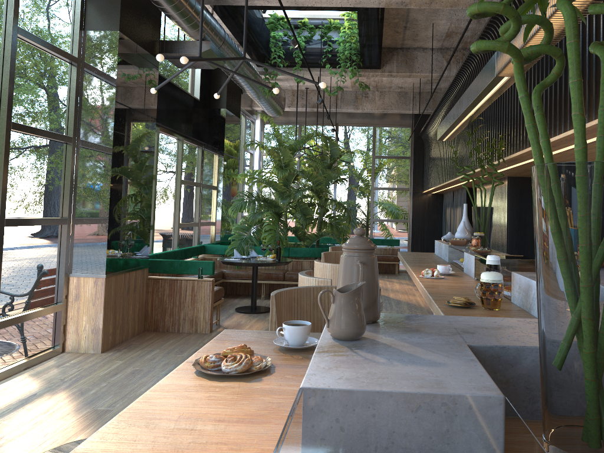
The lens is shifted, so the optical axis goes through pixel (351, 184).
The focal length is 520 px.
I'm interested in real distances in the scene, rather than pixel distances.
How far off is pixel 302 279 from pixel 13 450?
2041 mm

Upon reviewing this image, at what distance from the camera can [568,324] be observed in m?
0.89

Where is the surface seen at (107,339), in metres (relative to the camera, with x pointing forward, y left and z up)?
(5.34, 2.49, -1.58)

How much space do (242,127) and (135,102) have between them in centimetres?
657

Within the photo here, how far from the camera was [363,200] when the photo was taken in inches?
530

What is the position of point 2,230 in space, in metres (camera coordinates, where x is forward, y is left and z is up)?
(4.31, 2.88, -0.38)

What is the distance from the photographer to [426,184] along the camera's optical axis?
12670mm

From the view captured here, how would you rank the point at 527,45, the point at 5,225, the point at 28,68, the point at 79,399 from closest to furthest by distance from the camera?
1. the point at 527,45
2. the point at 79,399
3. the point at 5,225
4. the point at 28,68

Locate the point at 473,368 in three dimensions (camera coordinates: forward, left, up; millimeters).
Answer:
(932, -217, -328)

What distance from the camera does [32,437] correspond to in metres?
3.30

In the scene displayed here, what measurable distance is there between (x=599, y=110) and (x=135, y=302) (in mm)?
5938

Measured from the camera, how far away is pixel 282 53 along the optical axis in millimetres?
8608

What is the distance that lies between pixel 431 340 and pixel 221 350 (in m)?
0.73

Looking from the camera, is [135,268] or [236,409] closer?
[236,409]

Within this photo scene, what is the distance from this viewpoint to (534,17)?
1.06 meters

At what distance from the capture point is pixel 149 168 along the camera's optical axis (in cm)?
624

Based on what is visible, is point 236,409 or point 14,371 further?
point 14,371

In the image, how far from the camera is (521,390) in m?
1.10

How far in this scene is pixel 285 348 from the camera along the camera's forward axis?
161 centimetres

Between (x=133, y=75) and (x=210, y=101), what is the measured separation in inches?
144

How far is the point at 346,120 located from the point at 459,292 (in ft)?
35.6

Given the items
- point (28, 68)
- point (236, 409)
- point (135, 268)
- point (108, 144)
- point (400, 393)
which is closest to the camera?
point (400, 393)
